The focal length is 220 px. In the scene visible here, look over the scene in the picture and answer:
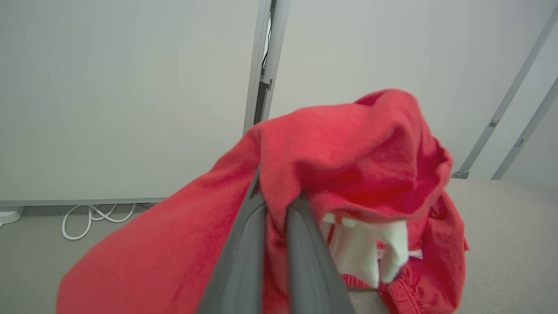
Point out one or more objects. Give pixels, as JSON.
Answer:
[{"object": "red fabric", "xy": [348, 148]}]

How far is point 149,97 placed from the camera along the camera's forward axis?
1.794 ft

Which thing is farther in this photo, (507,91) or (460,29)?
(507,91)

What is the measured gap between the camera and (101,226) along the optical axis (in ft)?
2.13

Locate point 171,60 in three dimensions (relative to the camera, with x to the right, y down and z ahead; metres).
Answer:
(-0.263, -0.236, 0.521)

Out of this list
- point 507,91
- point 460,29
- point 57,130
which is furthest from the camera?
point 507,91

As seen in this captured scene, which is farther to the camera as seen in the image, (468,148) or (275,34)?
(468,148)

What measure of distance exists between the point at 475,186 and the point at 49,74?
1.07 metres

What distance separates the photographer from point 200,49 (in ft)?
1.73

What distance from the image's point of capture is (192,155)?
66.0 cm

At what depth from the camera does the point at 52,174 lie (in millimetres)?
571

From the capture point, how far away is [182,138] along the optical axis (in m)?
0.62

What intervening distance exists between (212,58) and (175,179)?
394 millimetres

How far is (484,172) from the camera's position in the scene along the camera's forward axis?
1032 mm

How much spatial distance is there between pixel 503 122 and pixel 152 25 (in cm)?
141.2

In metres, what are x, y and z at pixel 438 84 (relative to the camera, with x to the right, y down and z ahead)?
(0.599, -0.263, 0.767)

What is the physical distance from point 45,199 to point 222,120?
57.7 cm

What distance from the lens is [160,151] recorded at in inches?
24.65
